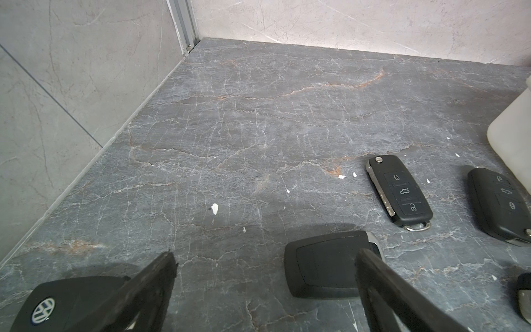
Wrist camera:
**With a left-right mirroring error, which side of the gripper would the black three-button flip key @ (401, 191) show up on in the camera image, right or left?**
Left

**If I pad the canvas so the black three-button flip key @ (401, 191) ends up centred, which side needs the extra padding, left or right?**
Right

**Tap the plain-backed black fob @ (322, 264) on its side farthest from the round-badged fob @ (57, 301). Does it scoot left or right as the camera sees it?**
Left

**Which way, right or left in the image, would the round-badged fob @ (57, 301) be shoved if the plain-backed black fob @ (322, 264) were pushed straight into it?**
Left

